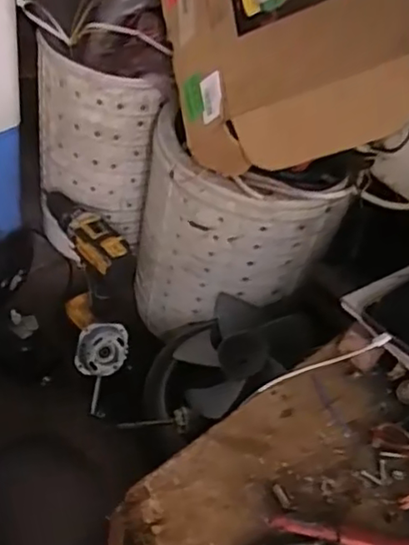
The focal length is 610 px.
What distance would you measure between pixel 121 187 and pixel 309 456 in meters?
0.614

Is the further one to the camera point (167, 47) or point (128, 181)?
point (128, 181)

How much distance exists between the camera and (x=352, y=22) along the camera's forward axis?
2.398 ft

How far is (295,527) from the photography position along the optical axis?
18.59 inches

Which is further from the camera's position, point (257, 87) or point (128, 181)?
point (128, 181)

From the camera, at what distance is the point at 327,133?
74.1cm

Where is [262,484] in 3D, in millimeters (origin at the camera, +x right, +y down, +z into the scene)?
(51, 185, 519)

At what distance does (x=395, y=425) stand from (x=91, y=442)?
1.492 ft

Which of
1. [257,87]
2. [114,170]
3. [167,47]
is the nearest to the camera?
[257,87]

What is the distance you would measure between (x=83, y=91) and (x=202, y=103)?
0.232 m

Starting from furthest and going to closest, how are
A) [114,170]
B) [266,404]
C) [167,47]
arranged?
[114,170], [167,47], [266,404]

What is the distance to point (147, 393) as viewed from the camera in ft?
2.902

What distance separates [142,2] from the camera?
904 millimetres

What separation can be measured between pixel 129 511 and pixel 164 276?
0.504 meters

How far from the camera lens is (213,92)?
0.771 metres

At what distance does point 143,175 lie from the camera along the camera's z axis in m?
1.026

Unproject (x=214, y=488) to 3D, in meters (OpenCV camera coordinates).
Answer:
(0.009, 0.188, 0.511)

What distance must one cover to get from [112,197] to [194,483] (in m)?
0.634

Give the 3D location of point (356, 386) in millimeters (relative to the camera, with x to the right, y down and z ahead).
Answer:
(148, 117, 627)

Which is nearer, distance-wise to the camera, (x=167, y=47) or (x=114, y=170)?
(x=167, y=47)

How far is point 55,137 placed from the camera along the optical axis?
1.012m

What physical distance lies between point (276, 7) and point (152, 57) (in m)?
0.199

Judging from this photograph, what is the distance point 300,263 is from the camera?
892 millimetres
